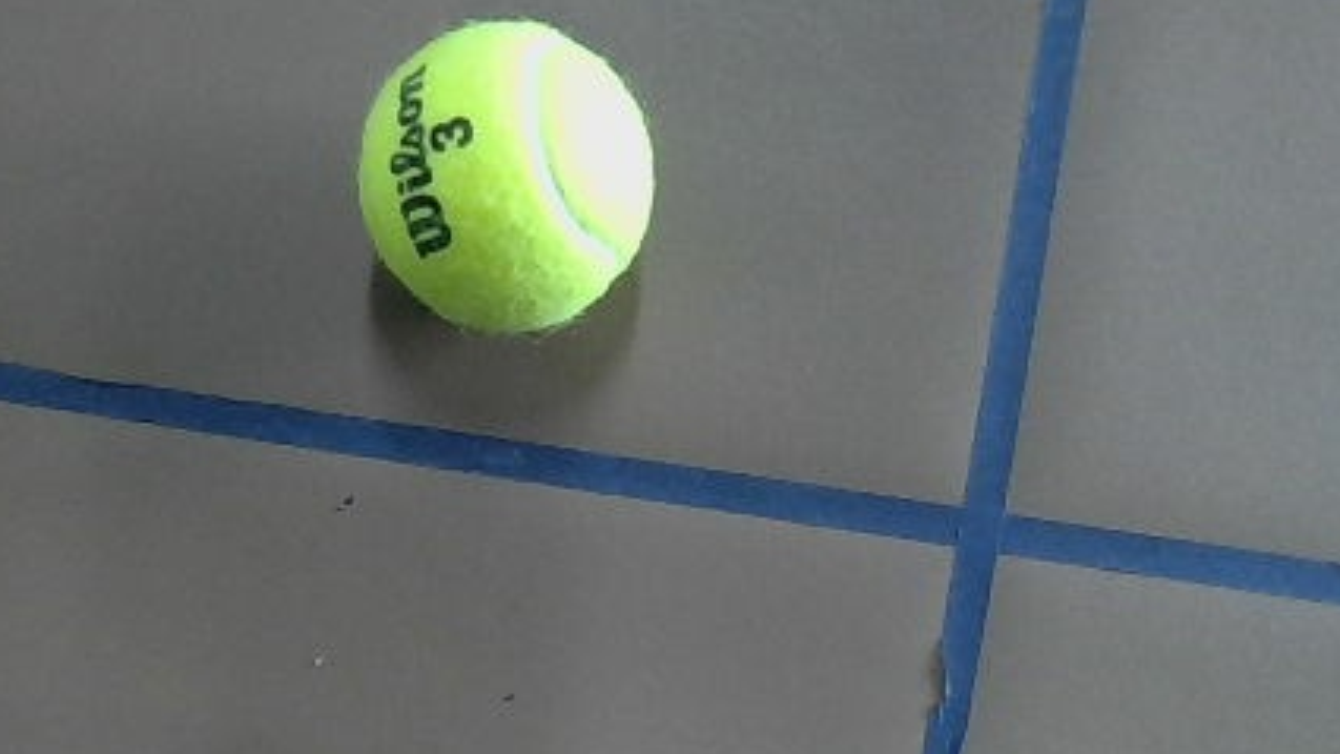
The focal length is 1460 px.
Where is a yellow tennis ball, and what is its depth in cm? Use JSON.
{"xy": [506, 143], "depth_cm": 30.3}
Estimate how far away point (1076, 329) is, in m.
0.362
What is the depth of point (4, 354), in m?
0.380
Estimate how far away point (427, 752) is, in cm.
37.3
